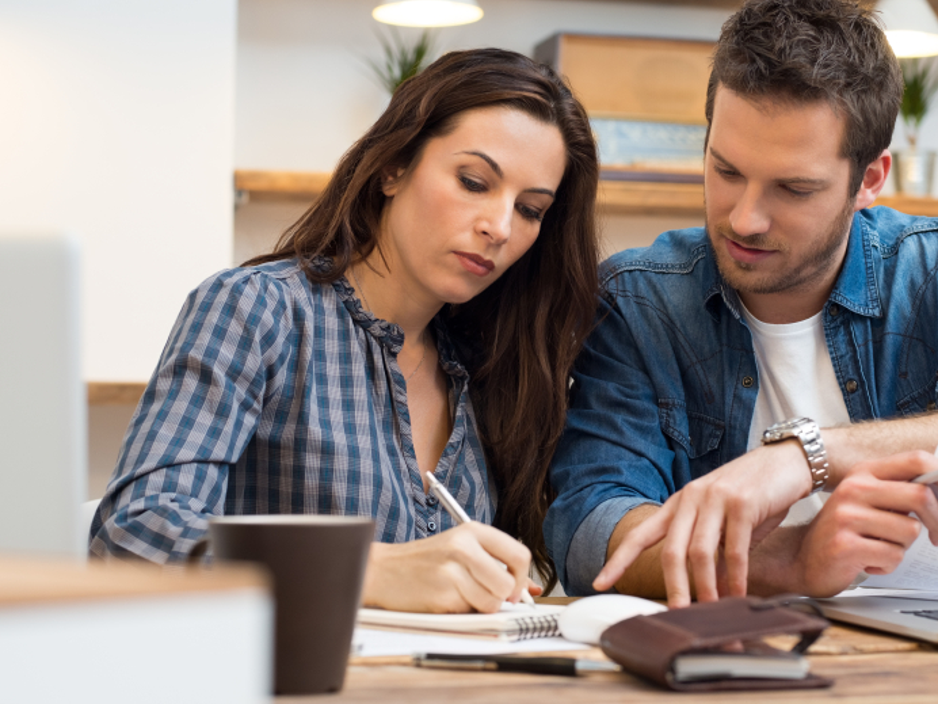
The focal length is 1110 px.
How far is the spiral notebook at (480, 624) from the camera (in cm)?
88.1
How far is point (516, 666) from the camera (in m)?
0.731
